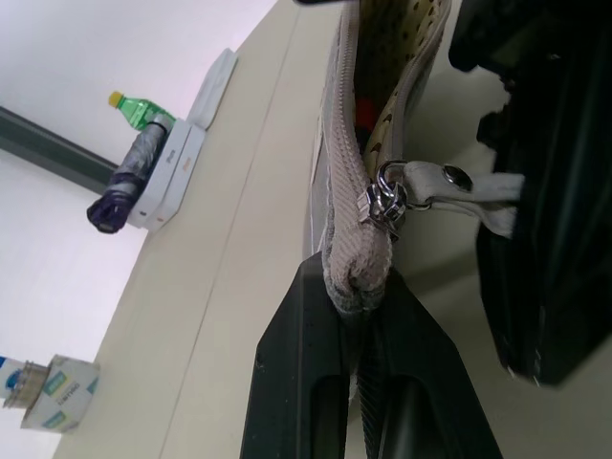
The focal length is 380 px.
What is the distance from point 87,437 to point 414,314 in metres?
0.499

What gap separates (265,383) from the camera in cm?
6.0

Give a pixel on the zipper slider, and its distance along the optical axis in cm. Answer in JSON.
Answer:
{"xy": [386, 198], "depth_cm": 6.6}

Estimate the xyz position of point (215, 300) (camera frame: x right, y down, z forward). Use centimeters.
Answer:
(-7.3, 5.7, 31.1)

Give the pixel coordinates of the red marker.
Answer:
[363, 116]

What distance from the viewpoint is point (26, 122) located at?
834mm

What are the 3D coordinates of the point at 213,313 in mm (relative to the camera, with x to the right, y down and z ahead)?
(-73, 65, 302)

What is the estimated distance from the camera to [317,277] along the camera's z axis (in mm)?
76

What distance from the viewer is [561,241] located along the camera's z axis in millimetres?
65

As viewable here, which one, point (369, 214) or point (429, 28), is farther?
point (429, 28)

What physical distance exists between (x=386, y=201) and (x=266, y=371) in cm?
3.5

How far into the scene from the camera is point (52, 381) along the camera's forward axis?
0.476m

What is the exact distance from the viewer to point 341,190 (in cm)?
7.3

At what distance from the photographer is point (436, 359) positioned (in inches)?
2.46

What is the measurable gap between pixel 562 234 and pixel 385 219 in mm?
31

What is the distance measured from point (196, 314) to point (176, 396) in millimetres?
69

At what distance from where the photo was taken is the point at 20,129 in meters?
0.823

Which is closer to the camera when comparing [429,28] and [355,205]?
[355,205]

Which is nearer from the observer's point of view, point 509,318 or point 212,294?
point 509,318
